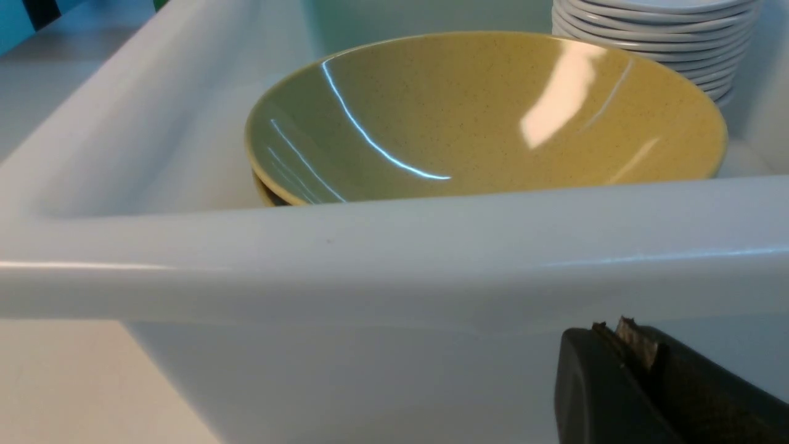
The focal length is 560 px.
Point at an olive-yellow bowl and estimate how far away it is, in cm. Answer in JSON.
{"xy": [456, 113], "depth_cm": 35.0}
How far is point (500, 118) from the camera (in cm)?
34.6
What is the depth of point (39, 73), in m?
0.645
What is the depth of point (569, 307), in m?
0.117
